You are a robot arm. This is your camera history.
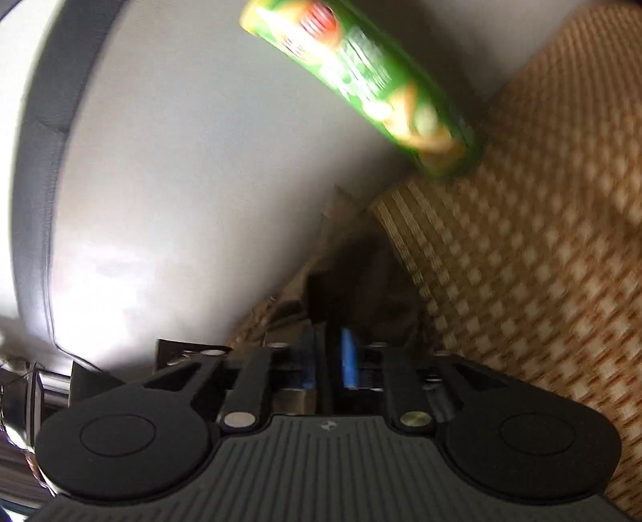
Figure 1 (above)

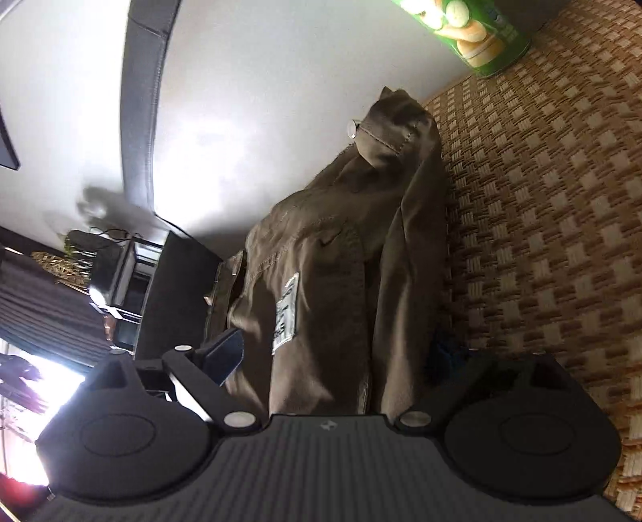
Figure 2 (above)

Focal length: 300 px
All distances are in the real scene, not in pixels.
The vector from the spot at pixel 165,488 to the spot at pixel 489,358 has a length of nine centimetres.
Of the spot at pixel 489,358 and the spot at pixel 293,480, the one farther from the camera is the spot at pixel 489,358.
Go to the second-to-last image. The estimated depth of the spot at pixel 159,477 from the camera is four centimetres.
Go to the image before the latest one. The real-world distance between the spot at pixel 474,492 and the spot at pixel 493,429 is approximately two centimetres.
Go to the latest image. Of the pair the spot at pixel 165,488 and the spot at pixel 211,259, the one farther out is the spot at pixel 211,259.
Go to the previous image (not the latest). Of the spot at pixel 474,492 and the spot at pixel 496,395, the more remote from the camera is the spot at pixel 496,395.
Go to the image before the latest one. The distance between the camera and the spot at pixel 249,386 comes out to seven centimetres.
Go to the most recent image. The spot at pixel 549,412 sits five centimetres from the camera.
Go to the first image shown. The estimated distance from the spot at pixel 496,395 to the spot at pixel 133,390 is nine centimetres.
